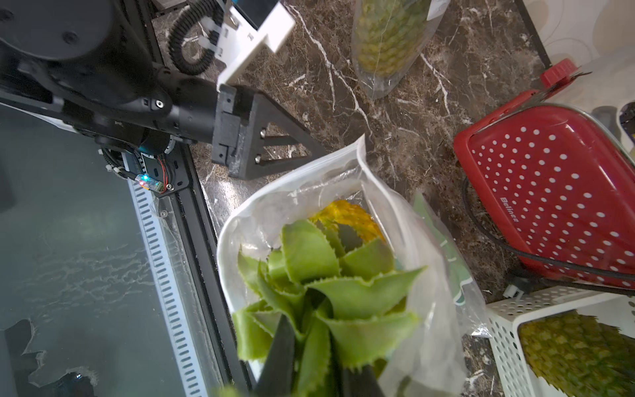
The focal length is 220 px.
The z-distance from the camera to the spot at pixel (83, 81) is 14 centimeters.
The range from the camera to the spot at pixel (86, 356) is 40 centimeters.
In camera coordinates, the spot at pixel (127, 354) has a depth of 40 centimeters.
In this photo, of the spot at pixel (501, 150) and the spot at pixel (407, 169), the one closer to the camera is the spot at pixel (501, 150).
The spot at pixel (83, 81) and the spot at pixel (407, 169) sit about 43 centimeters from each other.
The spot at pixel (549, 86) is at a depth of 29 centimeters.
